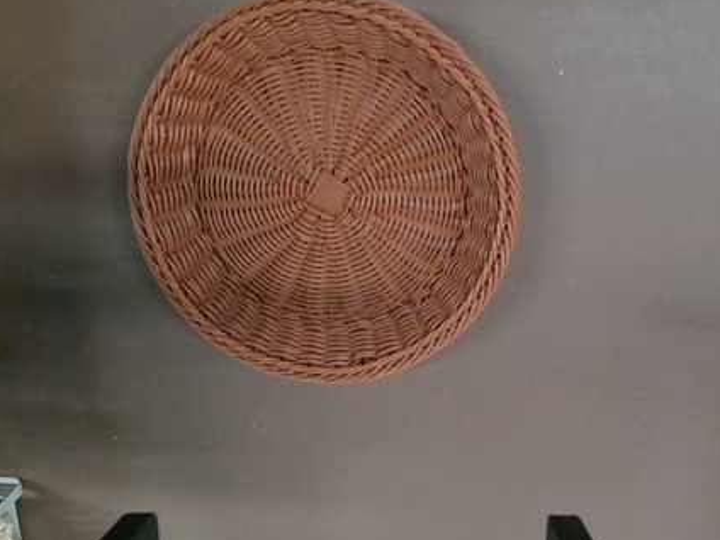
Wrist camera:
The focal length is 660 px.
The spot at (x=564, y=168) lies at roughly 523 mm from the camera.
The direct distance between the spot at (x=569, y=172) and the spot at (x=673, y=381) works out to 213 mm.
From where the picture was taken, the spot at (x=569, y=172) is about 524 mm away.
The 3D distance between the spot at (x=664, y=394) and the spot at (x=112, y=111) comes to 527 mm.
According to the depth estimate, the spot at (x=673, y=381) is 564 mm from the camera.
